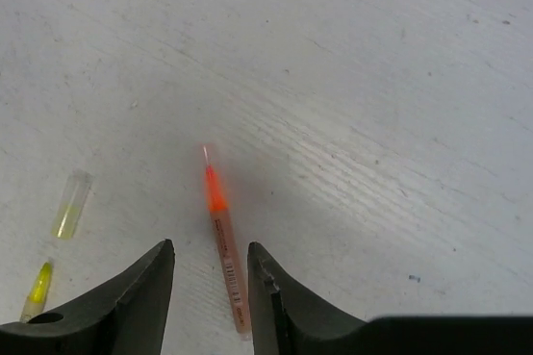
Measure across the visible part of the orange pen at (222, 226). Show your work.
Actual size ≈ 11.7 cm
Edges: (205, 145), (245, 335)
Apparent size = √((245 - 205)² + (335 - 145)²) = 194 px
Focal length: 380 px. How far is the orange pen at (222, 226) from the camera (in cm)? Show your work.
Distance = focal length × actual size / apparent size = 380 × 11.7 / 194 = 22.9 cm
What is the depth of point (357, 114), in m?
0.212
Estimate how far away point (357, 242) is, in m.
0.221
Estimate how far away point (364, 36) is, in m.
0.207
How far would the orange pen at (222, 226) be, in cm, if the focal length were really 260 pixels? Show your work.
Distance = focal length × actual size / apparent size = 260 × 11.7 / 194 = 15.7 cm
